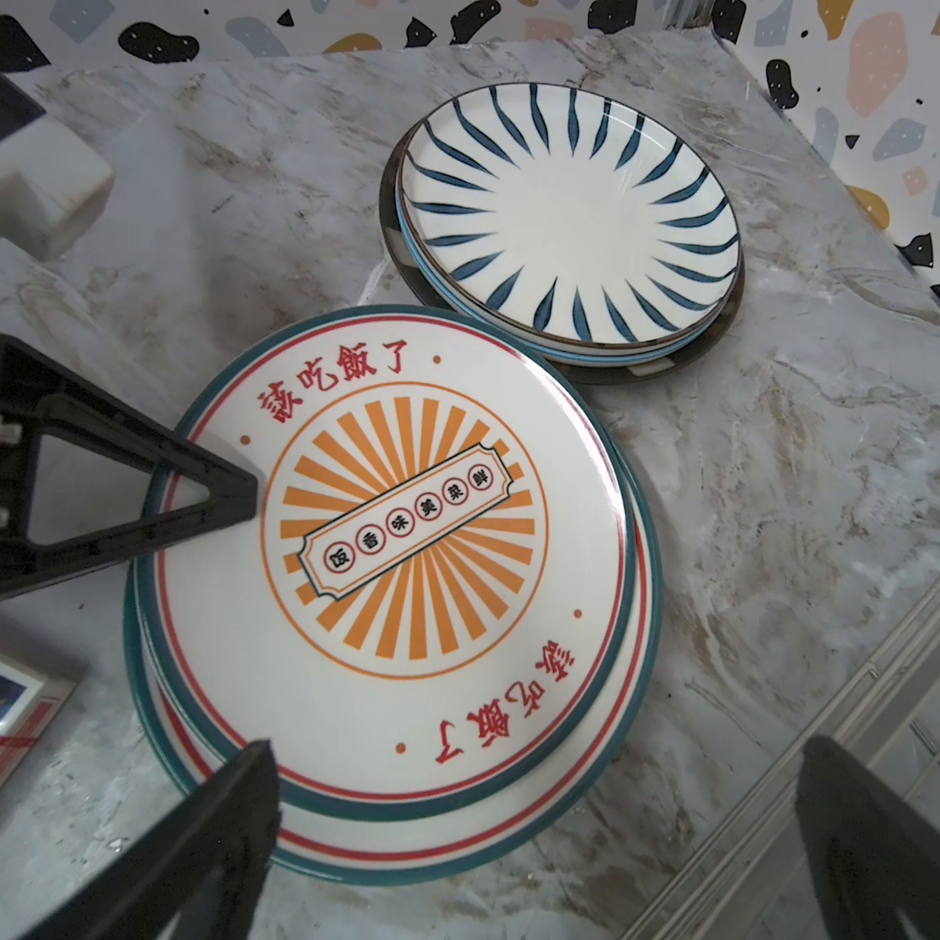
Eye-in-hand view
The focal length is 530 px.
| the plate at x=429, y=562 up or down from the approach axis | down |
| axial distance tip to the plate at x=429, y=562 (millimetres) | 112 |
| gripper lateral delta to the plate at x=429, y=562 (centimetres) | 4.3 left |
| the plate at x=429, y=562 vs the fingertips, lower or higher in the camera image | higher |
